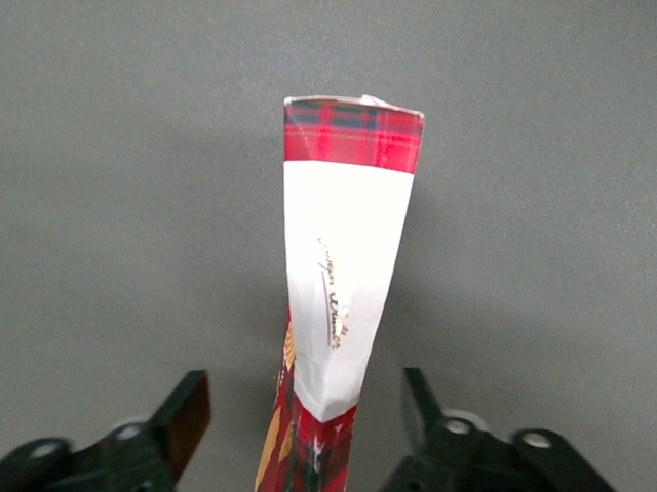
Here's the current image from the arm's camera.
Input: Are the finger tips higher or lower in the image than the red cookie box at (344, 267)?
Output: In the image, the finger tips appear lower than the red cookie box at (344, 267).
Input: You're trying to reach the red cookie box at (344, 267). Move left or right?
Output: With the gripper as reference, the red cookie box at (344, 267) sits to the right.
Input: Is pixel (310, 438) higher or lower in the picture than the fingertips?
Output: Pixel (310, 438) is lower in the picture.
